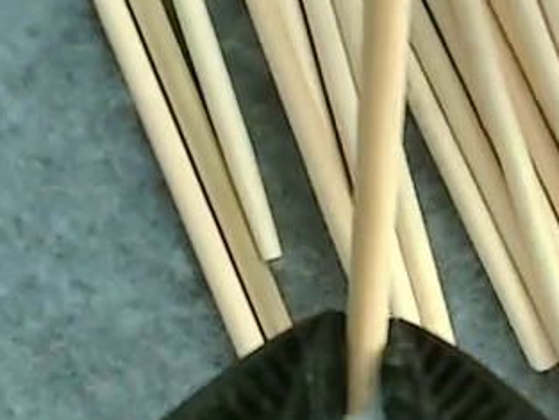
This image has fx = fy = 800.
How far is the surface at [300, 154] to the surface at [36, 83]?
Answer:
~54 millimetres
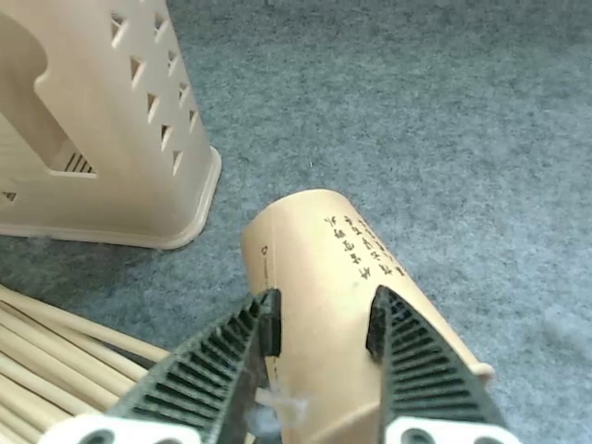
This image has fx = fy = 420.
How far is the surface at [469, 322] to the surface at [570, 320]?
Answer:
~45 millimetres
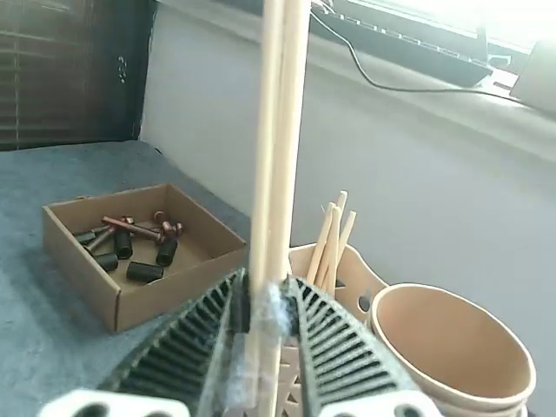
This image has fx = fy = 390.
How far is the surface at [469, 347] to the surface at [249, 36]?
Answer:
~439 millimetres
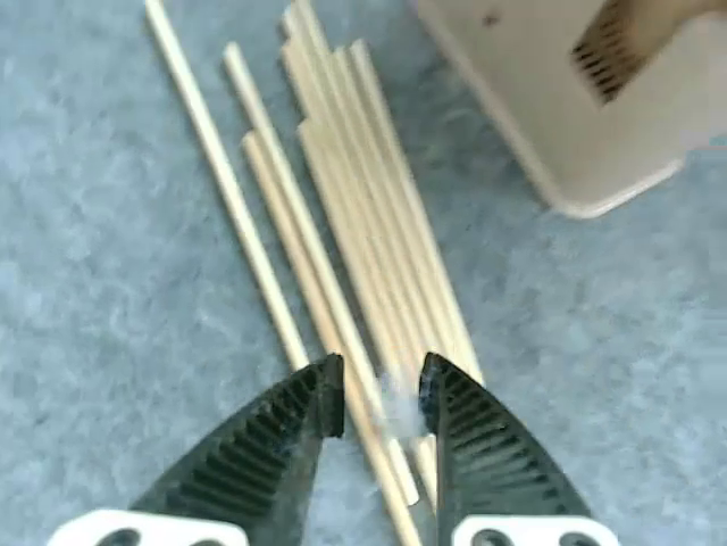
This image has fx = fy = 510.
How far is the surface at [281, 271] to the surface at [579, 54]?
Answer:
~129 millimetres
